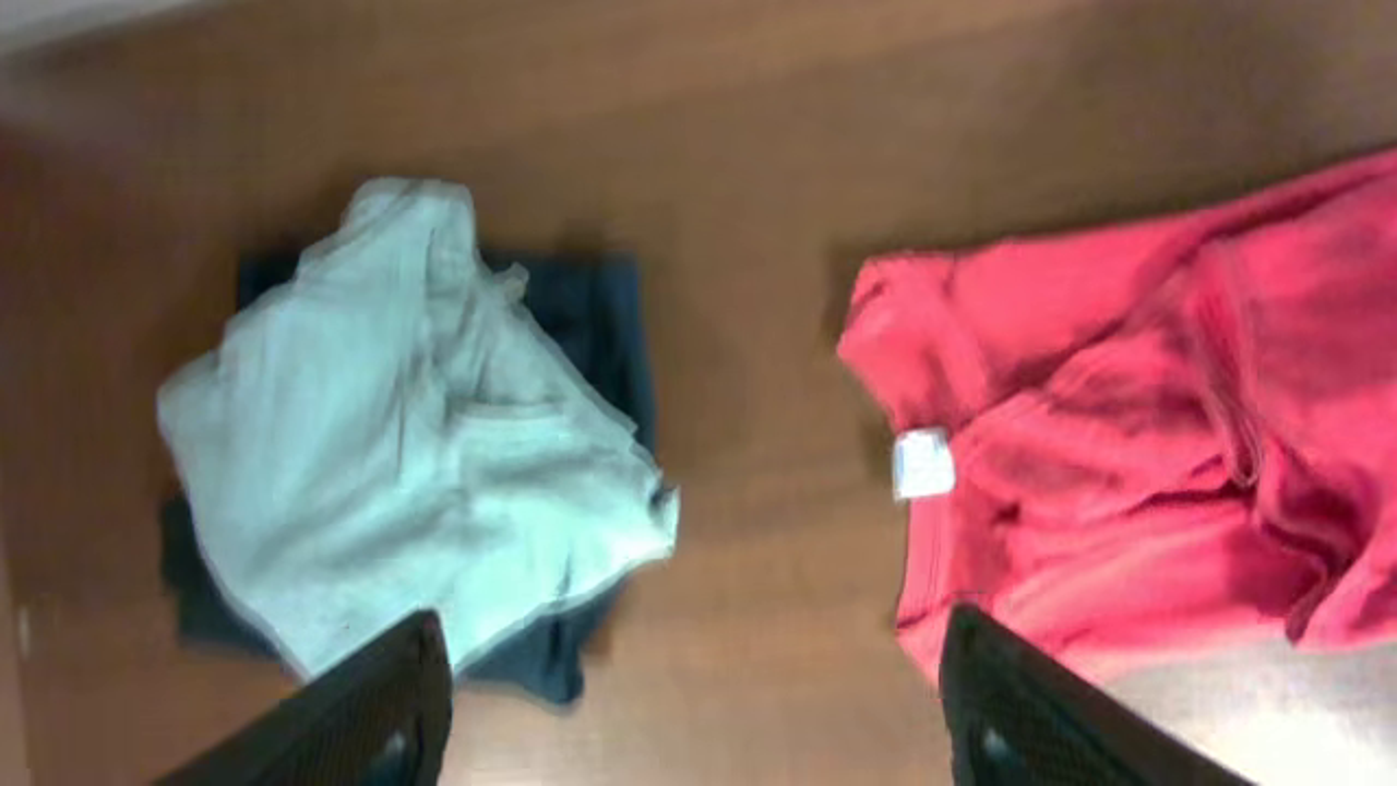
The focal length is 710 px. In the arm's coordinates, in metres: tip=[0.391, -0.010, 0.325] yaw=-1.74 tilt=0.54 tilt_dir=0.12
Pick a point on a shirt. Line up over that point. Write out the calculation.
Shirt: pixel (1136, 461)
Going straight down, the gripper lands at: (789, 482)
Error right in the image ≈ 0.177 m
Error up in the image ≈ 0.017 m
Image right, in the arm's axes = (cos(yaw), sin(yaw)) = (cos(-1.74), sin(-1.74)) = (-0.168, -0.986)
Image up, in the arm's axes = (-sin(yaw), cos(yaw)) = (0.986, -0.168)
Move = error right × image right + error up × image up = 0.177 × (-0.168, -0.986) + 0.017 × (0.986, -0.168) = (-0.013, -0.177) m
Goal = tip + move = (0.391, -0.010) + (-0.013, -0.177) = (0.378, -0.187) m
Length of the move = √((-0.013)² + (-0.177)²) = 0.177 m
Lined up before moving (within 0.02 m)? 0.177 ≥ 0.02, so no
